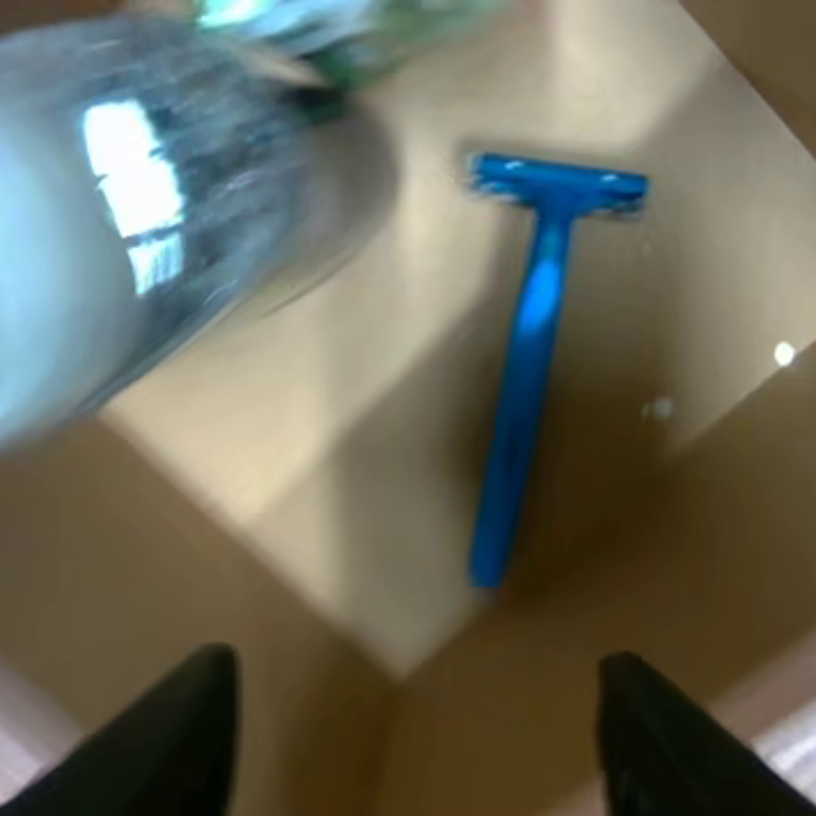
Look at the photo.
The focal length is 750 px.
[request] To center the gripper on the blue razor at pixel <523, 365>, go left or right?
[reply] right
